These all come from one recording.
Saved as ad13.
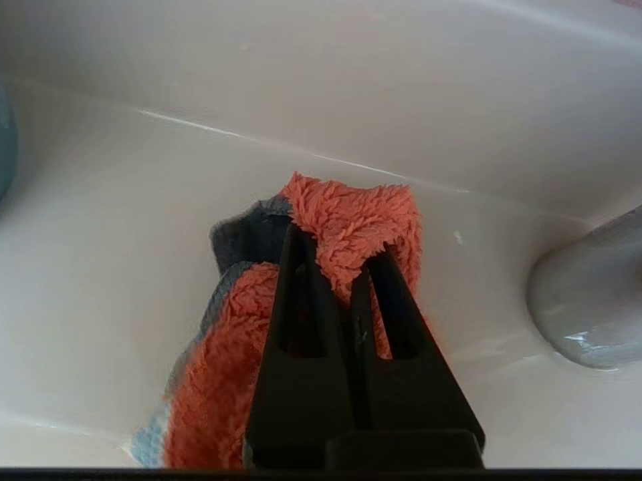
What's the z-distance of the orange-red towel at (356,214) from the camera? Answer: As far as I can tell, the orange-red towel at (356,214) is 12.2 cm from the camera.
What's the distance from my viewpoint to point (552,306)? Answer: The camera sees point (552,306) at a depth of 17.5 cm.
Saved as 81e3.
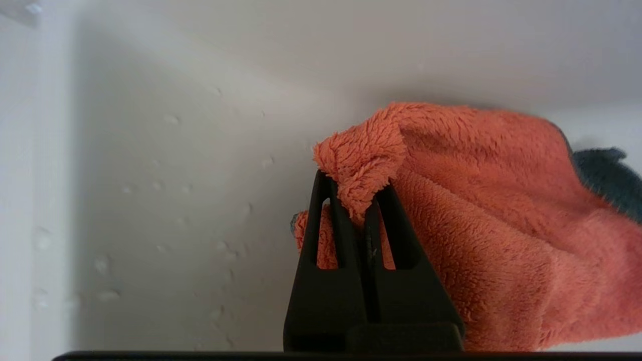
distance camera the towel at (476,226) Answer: The camera is separated from the towel at (476,226) by 12.0 cm.
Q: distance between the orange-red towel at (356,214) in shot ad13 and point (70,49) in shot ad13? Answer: Going straight from the orange-red towel at (356,214) in shot ad13 to point (70,49) in shot ad13 covers 12.9 cm.
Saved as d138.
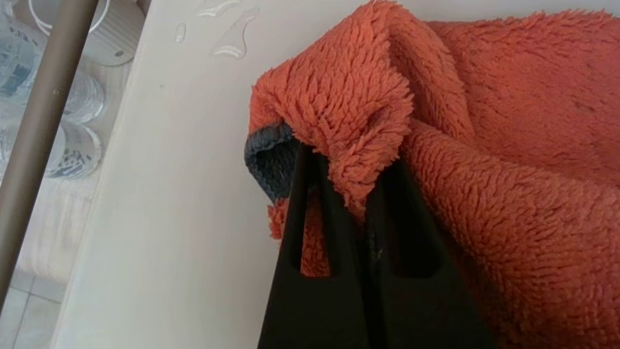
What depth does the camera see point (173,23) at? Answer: The camera is separated from point (173,23) by 13.2 cm.
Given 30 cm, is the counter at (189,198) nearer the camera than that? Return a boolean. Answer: true
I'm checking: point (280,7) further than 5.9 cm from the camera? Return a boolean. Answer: true
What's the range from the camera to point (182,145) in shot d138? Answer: Relative to the camera, point (182,145) in shot d138 sits at a depth of 13.1 cm.
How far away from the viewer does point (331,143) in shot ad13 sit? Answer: The depth of point (331,143) in shot ad13 is 18.4 cm.
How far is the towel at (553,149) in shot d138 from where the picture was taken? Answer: The camera is separated from the towel at (553,149) in shot d138 by 12.1 cm.
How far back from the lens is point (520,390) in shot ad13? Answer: The camera sees point (520,390) in shot ad13 at a depth of 17.4 cm.
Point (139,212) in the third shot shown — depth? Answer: The distance from the camera to point (139,212) in the third shot shown comes out to 13.2 cm.
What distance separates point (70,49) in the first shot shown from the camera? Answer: Seen from the camera, point (70,49) in the first shot shown lies at a depth of 15.9 cm.
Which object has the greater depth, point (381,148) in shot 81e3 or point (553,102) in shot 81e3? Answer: Of point (381,148) in shot 81e3 and point (553,102) in shot 81e3, the camera is farther from point (553,102) in shot 81e3.
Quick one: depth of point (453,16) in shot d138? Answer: Relative to the camera, point (453,16) in shot d138 sits at a depth of 12.5 cm.
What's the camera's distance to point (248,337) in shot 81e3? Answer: Measured from the camera, point (248,337) in shot 81e3 is 14.4 cm away.
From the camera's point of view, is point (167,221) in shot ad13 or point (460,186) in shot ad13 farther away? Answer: In terms of distance to the camera, between point (460,186) in shot ad13 and point (167,221) in shot ad13 the larger belongs to point (460,186) in shot ad13.
